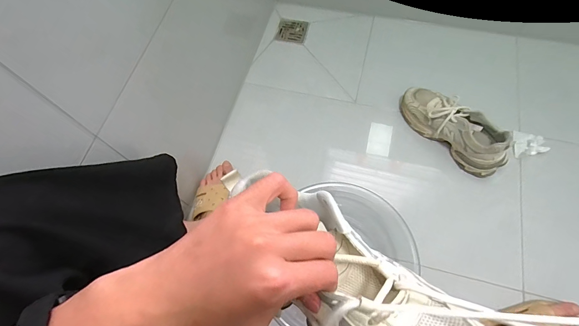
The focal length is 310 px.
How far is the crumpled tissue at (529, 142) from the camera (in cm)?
80.1
